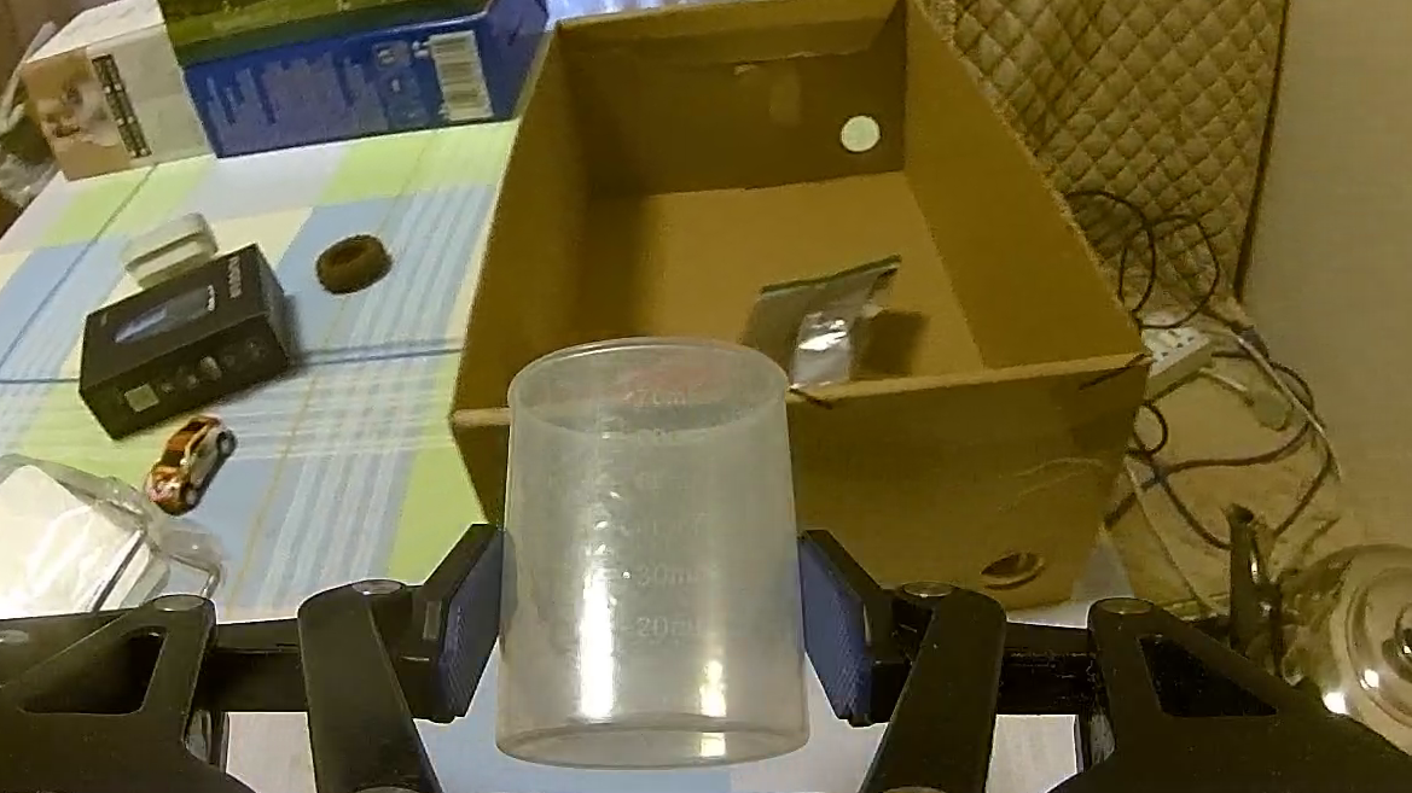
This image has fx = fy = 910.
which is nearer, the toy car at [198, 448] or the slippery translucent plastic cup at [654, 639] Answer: The slippery translucent plastic cup.
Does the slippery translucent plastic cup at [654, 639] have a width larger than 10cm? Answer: No.
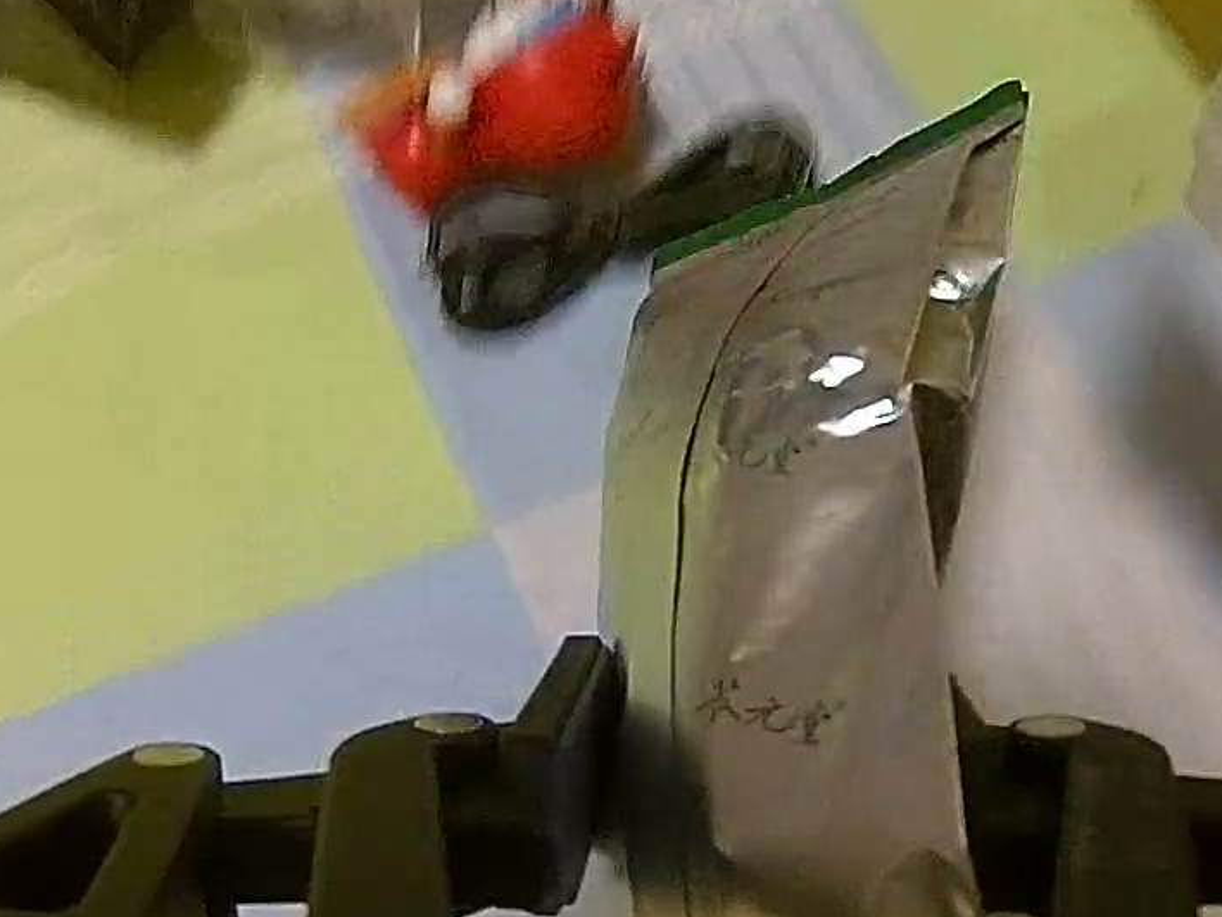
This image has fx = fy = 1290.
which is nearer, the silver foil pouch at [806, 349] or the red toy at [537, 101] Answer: The silver foil pouch.
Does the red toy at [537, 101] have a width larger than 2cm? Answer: Yes.
